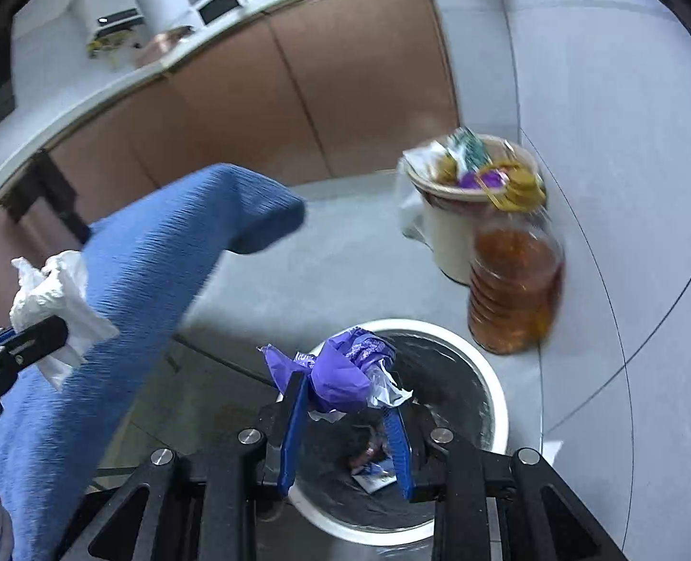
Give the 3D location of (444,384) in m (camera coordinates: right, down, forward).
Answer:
(0.133, 0.137, 0.358)

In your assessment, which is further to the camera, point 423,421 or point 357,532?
point 357,532

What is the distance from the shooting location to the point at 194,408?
25.22 inches

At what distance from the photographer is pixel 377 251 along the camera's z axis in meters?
0.841

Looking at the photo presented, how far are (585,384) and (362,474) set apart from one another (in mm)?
354

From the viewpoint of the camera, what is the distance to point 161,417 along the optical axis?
0.647 m

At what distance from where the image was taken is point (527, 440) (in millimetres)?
396

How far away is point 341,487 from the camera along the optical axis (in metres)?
0.297

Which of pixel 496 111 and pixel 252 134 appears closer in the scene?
pixel 496 111

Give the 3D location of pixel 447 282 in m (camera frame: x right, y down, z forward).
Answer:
(0.249, 0.003, 0.691)

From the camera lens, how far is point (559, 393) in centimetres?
35.4

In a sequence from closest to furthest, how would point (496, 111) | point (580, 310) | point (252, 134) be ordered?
1. point (580, 310)
2. point (496, 111)
3. point (252, 134)

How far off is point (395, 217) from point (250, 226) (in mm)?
647

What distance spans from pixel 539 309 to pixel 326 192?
857 mm

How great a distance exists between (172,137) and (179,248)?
2.910 feet

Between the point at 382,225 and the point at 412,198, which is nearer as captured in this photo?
the point at 412,198

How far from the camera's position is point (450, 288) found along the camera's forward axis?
0.674 m

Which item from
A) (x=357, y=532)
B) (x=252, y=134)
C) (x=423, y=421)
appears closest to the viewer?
(x=423, y=421)

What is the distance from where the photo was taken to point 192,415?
628mm

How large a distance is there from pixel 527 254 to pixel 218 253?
447mm

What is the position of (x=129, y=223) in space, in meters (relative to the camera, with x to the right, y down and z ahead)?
(-0.307, -0.089, 0.334)

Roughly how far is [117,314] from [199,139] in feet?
3.369

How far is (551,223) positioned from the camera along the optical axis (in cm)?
43.1
